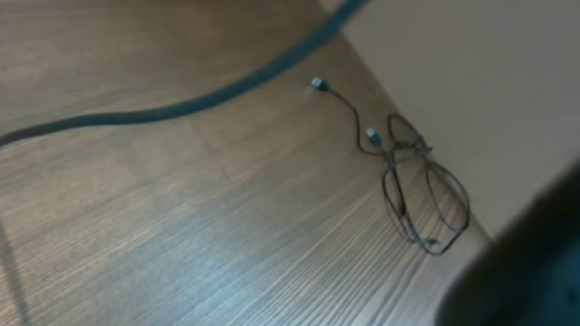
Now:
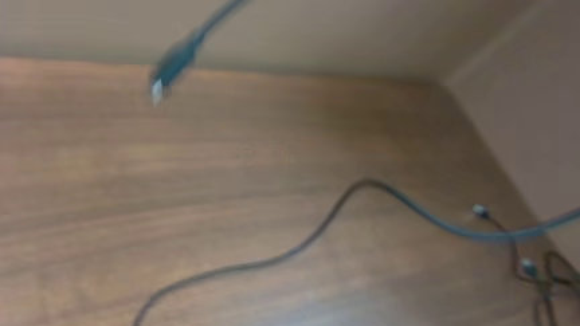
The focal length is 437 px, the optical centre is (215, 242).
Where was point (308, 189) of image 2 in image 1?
[101, 100]
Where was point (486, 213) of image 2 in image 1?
[325, 85]
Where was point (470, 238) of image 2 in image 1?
[311, 118]
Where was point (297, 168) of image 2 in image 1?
[80, 72]
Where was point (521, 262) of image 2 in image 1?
[365, 133]
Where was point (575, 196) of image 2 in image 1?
[408, 49]
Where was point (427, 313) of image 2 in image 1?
[274, 221]
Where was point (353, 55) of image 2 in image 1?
out of view
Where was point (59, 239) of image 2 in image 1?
out of view
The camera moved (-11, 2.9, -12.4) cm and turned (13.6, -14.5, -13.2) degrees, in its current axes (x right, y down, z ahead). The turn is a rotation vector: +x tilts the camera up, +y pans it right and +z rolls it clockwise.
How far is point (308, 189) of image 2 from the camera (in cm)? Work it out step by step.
Match in image 1: (101, 100)
Lens distortion: small
Without the rotation = (101, 100) rotated by (-13.6, 14.5, 13.2) degrees = (237, 202)
Parallax in x = 237 − 308 = -71 px
Pixels from centre = 237 − 215 = 22 px
Depth = (focal length × move right − pixels from centre × move ahead) / parallax = (437 × (-11) − 22 × (-12.4)) / (-71) = (-4807 − (-272.8)) / (-71) = -4534.2 / (-71) = 63.9 cm
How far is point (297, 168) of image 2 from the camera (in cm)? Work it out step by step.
Match in image 1: (80, 72)
Lens distortion: small
Without the rotation = (80, 72) rotated by (-13.6, 14.5, 13.2) degrees = (225, 175)
Parallax in x = 225 − 297 = -72 px
Pixels from centre = 225 − 215 = 10 px
Depth = (focal length × move right − pixels from centre × move ahead) / parallax = (437 × (-11) − 10 × (-12.4)) / (-72) = (-4807 − (-124)) / (-72) = -4683 / (-72) = 65.0 cm
